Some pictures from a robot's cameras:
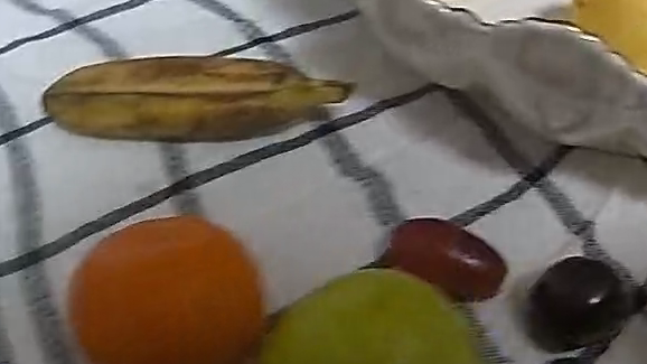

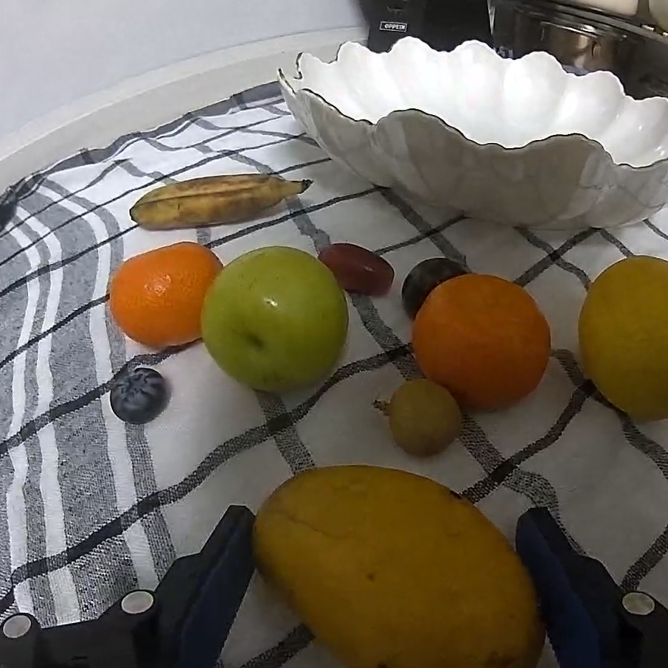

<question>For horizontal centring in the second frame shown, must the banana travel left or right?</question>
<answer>right</answer>
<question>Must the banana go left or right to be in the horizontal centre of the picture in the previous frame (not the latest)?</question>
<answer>right</answer>
